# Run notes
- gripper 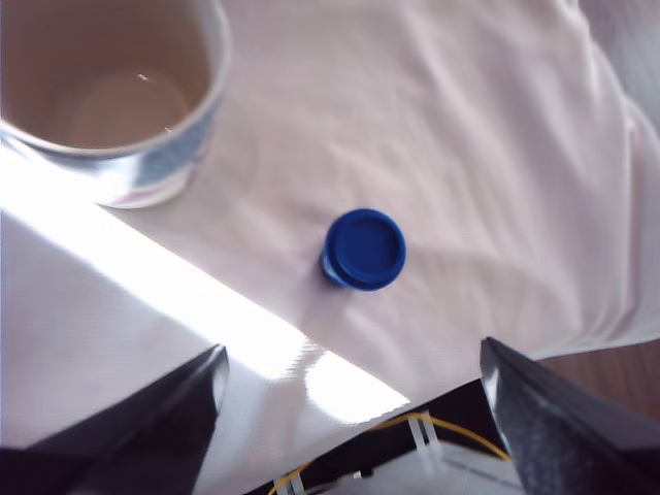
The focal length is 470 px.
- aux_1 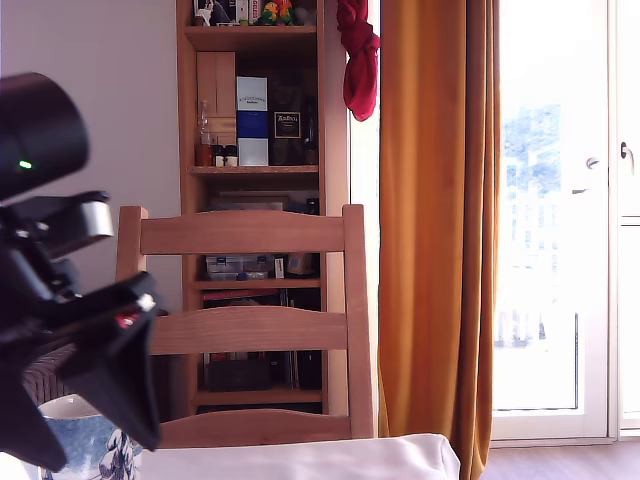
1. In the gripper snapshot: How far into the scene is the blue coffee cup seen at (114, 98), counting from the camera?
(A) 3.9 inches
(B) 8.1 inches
B
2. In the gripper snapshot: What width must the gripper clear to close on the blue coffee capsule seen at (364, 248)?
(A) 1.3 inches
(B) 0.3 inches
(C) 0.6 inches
A
